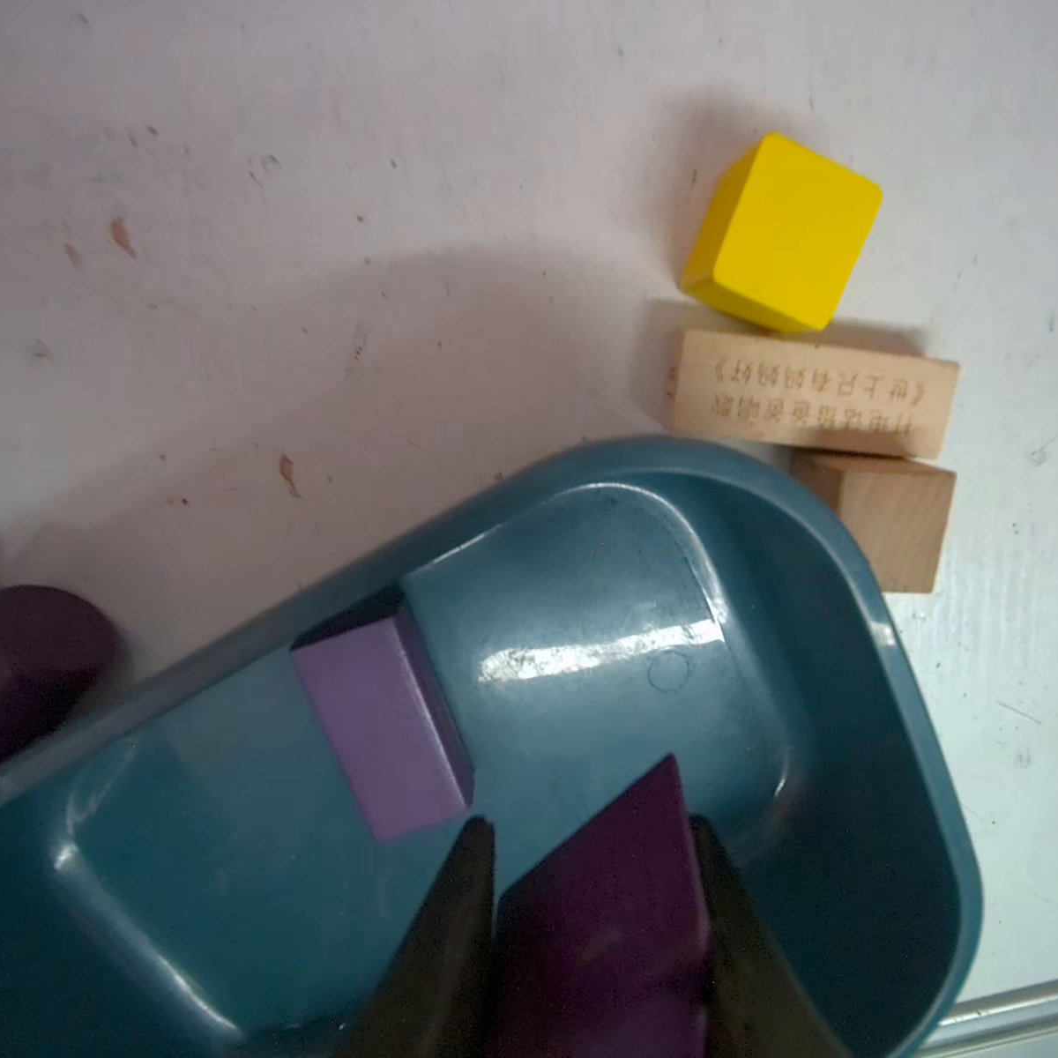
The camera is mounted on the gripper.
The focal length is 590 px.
If the wooden cube at (890, 497) and the purple cuboid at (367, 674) traded places, would the purple cuboid end up to the right or left of the wooden cube at (890, 497)?
right
If a scanner swept across the photo starting from its left edge, which would it reach first, the purple cuboid or the wooden cube at (890, 497)?
the purple cuboid
Measuring distance in pixels from the image's bottom edge, which of the wooden cube at (890, 497) or the purple cuboid is farther?
the wooden cube
In a top-to-bottom list of what's in the photo, would the wooden cube at (890, 497) be placed ahead of the purple cuboid?
yes
